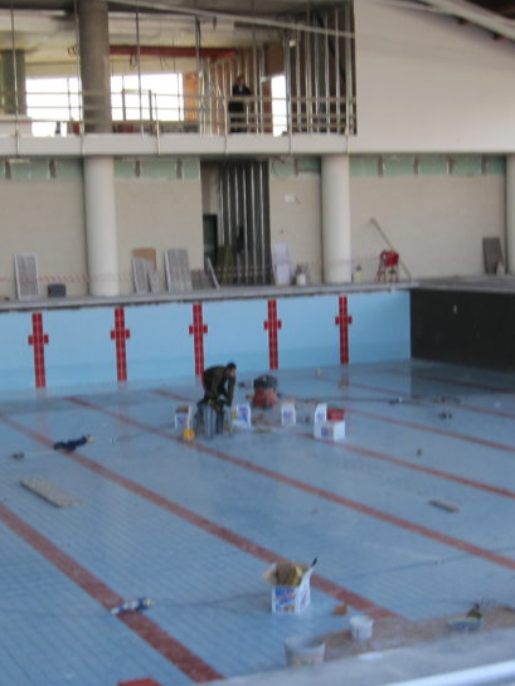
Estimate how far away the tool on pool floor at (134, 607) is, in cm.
701.2
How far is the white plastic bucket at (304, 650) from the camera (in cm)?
574.2
